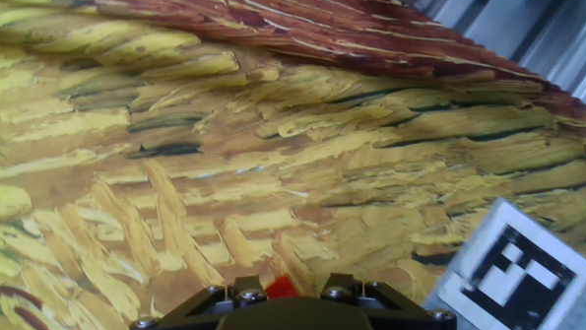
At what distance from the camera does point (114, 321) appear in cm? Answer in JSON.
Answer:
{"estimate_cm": 28.6}
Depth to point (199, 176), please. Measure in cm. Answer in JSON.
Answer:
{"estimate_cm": 28.9}
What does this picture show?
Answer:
A black gripper reaches over a surface covered in thick yellow and reddish-brown brushstrokes, with a small red object by its jaws and a black-and-white square marker to the right.
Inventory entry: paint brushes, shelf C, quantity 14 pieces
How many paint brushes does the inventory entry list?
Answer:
14 pieces
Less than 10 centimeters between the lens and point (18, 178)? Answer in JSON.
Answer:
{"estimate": false}
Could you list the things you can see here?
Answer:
painted-looking surface, black-and-white square marker, small red object, black gripper
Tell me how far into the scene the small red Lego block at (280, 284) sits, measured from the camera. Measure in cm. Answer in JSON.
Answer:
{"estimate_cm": 27.3}
